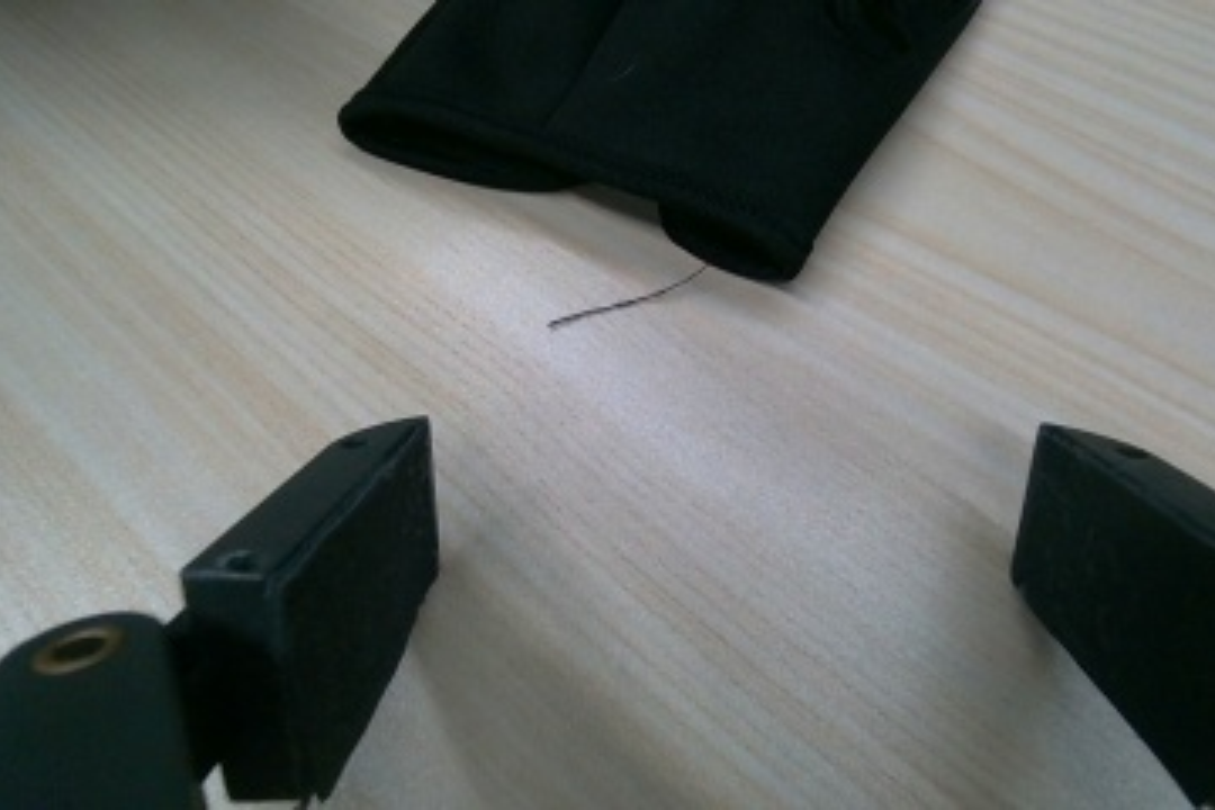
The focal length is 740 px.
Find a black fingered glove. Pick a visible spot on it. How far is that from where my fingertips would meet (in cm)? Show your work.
Where the fingertips would meet: at (711, 447), depth ≈ 11.2 cm
Black fingered glove: at (717, 106), depth ≈ 13.0 cm
Forward = object depth - fingertip depth = 13.0 - 11.2 = 1.8 cm
Right of the fingertips ≈ 0.2 cm
Down from the fingertips ≈ -6.0 cm
Straight-line distance = sqrt(forward^2 + right^2 + down^2) = sqrt(1.8^2 + 0.2^2 + (-6.0)^2) = 6.3 cm
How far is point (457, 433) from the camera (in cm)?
11.3
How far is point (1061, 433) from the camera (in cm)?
8.3
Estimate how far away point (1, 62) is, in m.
0.15
